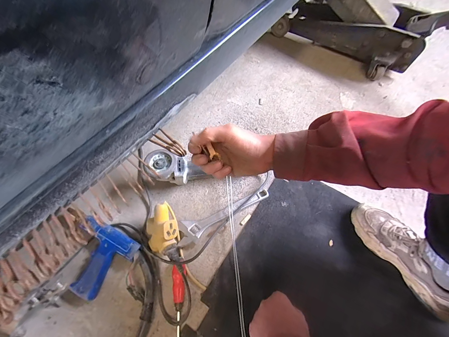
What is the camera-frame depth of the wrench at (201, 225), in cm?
55.9
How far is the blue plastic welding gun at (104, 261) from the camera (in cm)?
50.0
